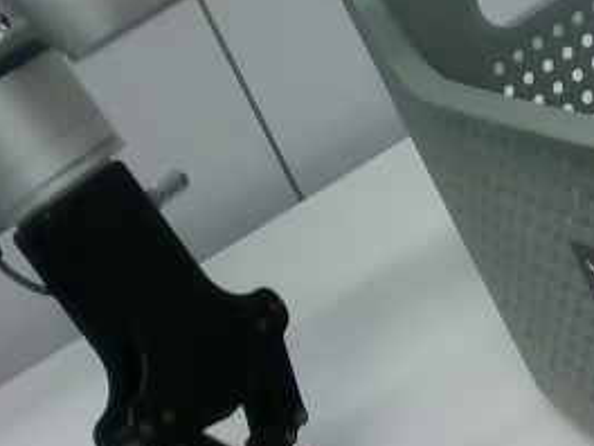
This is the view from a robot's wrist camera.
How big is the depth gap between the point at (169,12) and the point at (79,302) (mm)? ~399 mm
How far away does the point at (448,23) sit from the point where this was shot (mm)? ~528 mm
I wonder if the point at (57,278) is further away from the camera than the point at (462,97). yes
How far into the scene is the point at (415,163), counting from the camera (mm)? ~827 mm
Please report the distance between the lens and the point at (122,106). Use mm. ~875 mm
